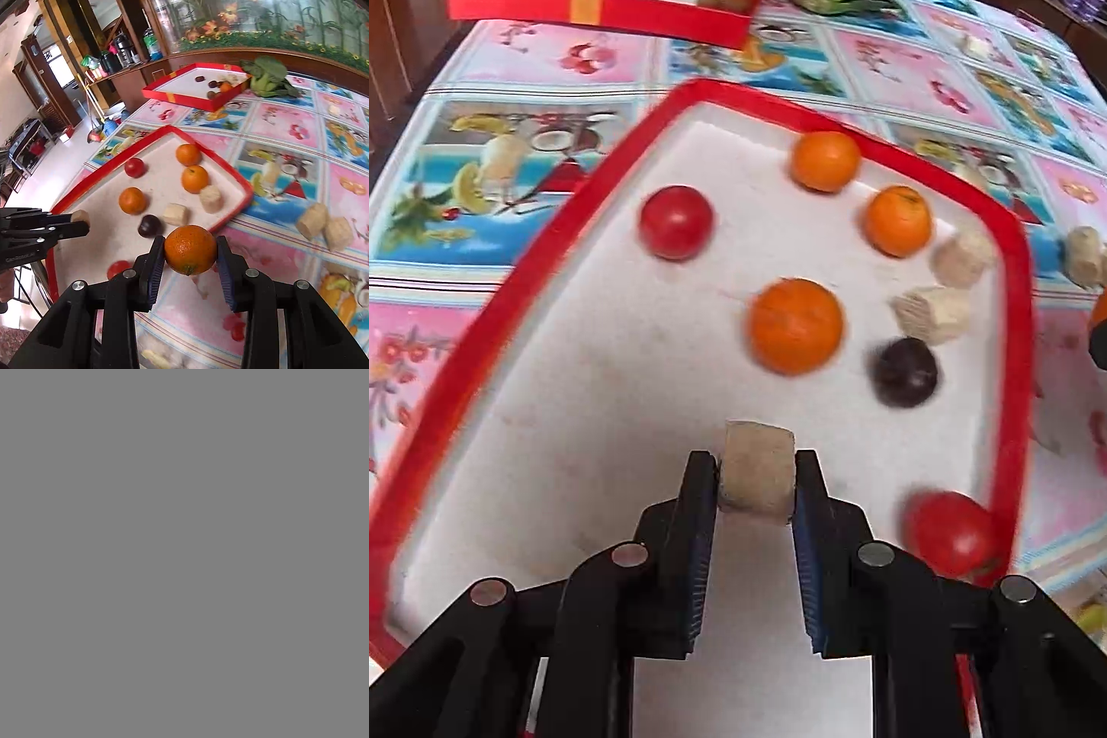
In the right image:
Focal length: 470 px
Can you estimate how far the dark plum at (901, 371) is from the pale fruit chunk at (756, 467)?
8.6 centimetres
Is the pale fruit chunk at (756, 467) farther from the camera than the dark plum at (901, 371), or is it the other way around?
the dark plum
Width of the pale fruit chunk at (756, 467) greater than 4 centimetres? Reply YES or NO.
NO
